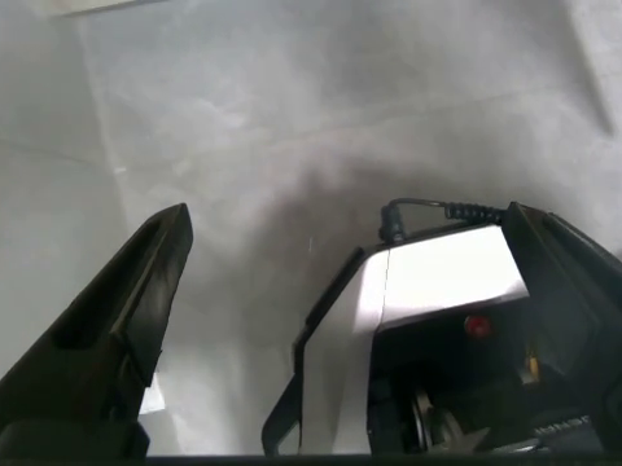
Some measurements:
- the surface at (608, 69)–the surface at (249, 249) distance: 28 inches
- the surface at (332, 25) z-depth: 28 inches
- distance from the surface at (167, 374) to the surface at (511, 111): 30 inches
- the surface at (167, 374) camera distance: 30 inches
- the surface at (581, 180) depth value: 30 inches
- depth at the surface at (485, 66): 29 inches
- camera-to-surface at (511, 111) distance: 29 inches
